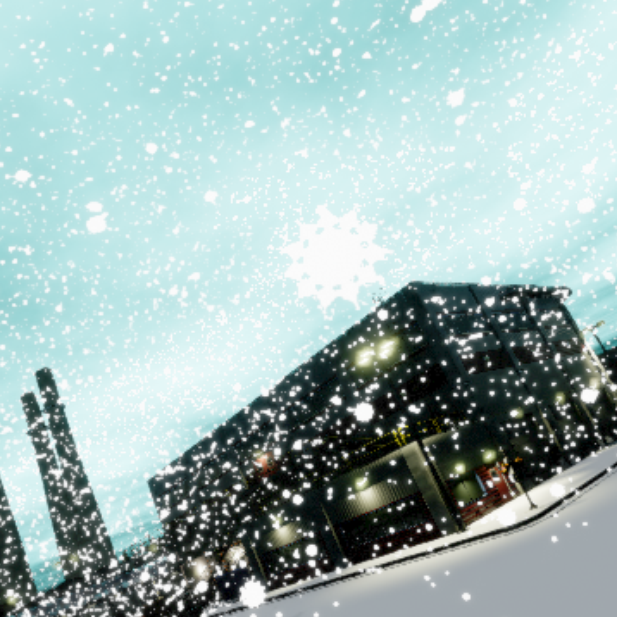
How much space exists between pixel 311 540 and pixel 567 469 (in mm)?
17730

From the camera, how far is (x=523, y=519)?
72.6 ft

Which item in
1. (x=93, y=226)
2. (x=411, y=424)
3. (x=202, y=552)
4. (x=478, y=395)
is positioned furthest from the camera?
(x=202, y=552)

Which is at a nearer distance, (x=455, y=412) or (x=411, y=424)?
(x=411, y=424)

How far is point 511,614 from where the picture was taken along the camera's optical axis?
11.2 m

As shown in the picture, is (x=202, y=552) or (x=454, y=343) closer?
(x=454, y=343)

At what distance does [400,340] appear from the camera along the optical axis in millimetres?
39084

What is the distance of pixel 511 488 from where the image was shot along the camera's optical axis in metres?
32.7

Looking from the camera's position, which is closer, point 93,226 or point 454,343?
point 93,226

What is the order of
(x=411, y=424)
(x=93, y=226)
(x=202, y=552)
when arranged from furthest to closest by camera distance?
(x=202, y=552) → (x=411, y=424) → (x=93, y=226)

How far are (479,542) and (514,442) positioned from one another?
15.6m

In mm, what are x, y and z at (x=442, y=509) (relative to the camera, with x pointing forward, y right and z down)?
(27559, 6671, 10303)

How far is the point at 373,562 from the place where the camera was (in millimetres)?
28167

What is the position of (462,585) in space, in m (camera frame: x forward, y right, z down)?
(15.76, 4.50, 8.20)

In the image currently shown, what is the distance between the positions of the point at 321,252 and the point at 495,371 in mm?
41118

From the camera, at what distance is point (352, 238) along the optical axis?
0.85 m

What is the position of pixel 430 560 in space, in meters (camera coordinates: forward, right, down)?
(22.92, 5.14, 10.89)

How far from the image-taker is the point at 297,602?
1040 inches

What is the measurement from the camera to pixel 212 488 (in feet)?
174

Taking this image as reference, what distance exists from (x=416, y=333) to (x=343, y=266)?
3818 centimetres

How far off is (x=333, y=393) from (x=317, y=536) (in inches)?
483

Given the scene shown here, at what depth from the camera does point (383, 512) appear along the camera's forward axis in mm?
30262

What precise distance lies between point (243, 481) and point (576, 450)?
27430mm
